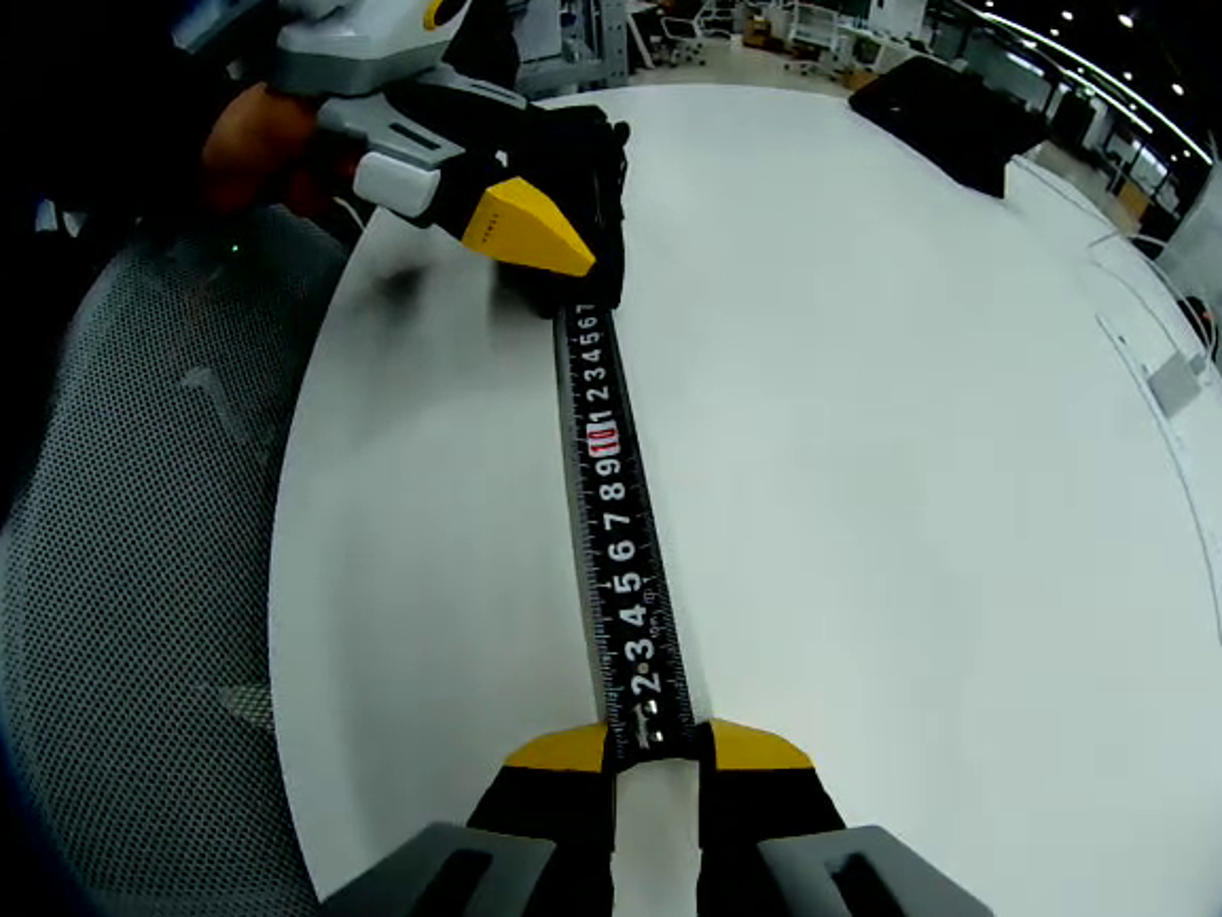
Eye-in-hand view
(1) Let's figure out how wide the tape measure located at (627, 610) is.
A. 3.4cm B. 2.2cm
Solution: B. 2.2cm
